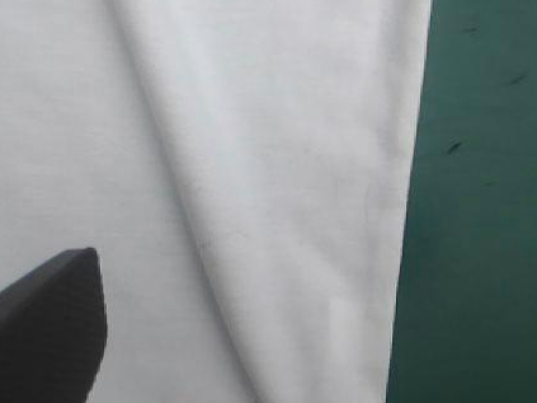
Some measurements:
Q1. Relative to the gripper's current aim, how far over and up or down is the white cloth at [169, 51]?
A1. You'd go 5.2cm left and 2.1cm up.

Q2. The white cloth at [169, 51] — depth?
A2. 21.7cm.

